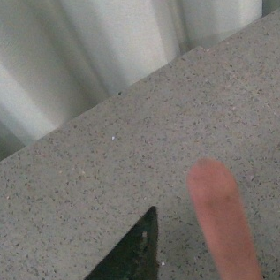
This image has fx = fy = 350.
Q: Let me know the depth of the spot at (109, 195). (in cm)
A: Maybe 30 centimetres.
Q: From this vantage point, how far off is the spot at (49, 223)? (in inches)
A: Close to 12 inches.
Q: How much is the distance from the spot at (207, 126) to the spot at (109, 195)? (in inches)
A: About 4 inches, straight-line.
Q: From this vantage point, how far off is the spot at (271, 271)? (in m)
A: Its depth is about 0.23 metres.
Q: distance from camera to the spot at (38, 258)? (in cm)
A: The depth is 29 centimetres.
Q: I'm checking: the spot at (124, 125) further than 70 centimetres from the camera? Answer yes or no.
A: no
